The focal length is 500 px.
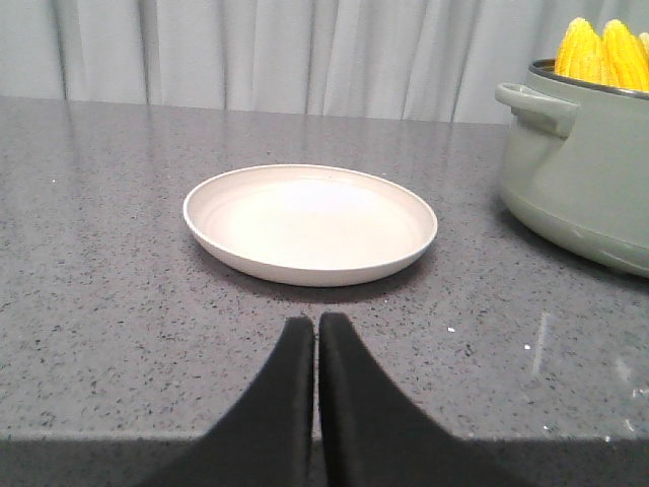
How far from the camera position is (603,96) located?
34.2 cm

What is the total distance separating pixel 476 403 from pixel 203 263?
7.92 inches

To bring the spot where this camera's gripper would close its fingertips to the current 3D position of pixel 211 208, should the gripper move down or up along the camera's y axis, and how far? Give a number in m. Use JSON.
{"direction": "up", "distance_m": 0.042}

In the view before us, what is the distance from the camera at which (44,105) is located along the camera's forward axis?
0.743 meters

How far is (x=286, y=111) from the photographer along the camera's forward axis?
2.647 ft

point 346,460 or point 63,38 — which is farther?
point 63,38

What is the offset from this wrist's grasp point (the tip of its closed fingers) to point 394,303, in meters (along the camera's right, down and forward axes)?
(0.053, 0.022, 0.209)

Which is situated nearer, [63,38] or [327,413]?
[327,413]

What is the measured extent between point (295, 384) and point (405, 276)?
285 millimetres

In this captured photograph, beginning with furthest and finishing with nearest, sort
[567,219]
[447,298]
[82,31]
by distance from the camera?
[82,31] > [567,219] > [447,298]

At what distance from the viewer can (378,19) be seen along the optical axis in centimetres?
76.8

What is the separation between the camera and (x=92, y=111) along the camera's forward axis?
2.394 feet

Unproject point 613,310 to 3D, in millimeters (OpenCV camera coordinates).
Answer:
(200, 58, 340)

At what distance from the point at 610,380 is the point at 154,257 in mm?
297

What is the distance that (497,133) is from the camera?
2.549ft

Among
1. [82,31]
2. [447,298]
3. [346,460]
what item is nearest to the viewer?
[346,460]

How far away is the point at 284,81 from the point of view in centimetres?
78.8

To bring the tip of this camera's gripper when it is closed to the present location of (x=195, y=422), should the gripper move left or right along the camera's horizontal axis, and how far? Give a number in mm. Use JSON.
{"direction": "left", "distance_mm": 55}

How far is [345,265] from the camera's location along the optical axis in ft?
1.181

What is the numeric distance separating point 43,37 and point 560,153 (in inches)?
28.31

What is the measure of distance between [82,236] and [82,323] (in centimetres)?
11.5

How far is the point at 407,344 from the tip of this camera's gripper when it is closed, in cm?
18.6

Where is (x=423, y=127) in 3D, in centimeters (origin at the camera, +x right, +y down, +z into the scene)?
(17.0, -14.9, 78.2)

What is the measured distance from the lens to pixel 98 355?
0.269 meters

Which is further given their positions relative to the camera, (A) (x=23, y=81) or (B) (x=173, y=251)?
(A) (x=23, y=81)

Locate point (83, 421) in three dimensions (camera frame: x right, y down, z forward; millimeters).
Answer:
(-104, 90, 230)

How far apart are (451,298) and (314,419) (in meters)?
0.153
